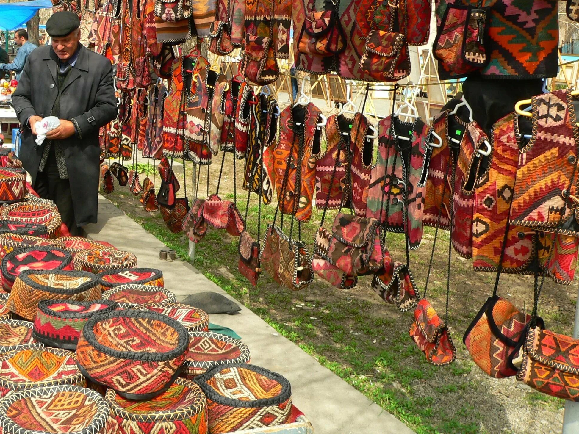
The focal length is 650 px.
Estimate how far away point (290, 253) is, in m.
3.02
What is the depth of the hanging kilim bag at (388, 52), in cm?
247.7
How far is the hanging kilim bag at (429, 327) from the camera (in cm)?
229.1
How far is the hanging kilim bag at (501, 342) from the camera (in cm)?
202.3
